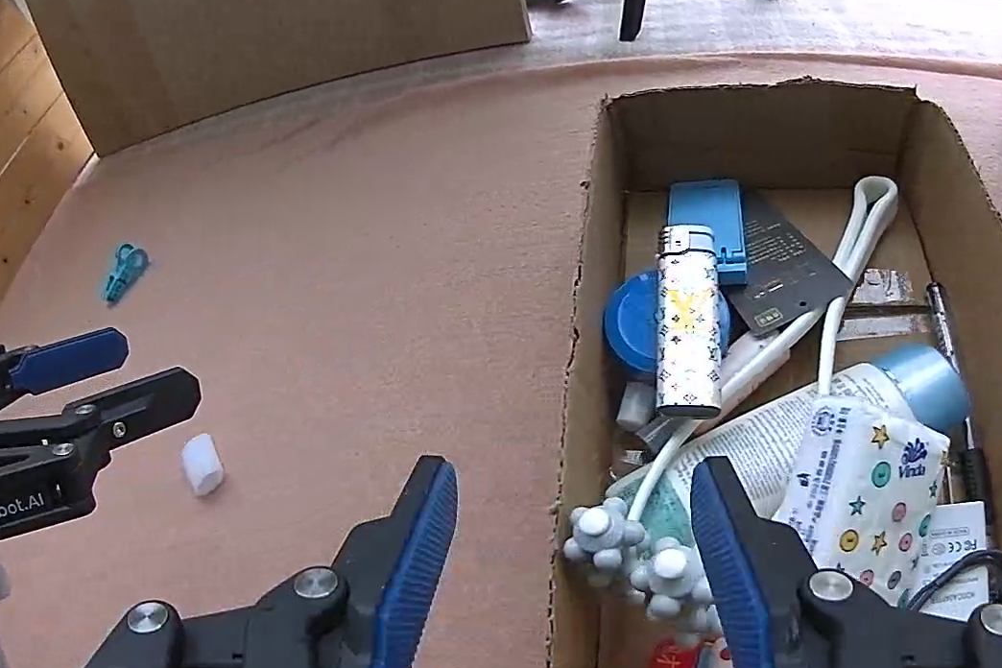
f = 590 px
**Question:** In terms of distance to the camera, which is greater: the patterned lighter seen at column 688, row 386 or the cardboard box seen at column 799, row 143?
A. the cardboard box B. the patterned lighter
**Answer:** A

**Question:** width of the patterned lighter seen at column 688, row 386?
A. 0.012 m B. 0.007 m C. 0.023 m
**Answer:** C

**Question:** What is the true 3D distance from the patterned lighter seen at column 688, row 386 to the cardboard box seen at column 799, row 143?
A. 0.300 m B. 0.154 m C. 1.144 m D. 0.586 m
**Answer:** B

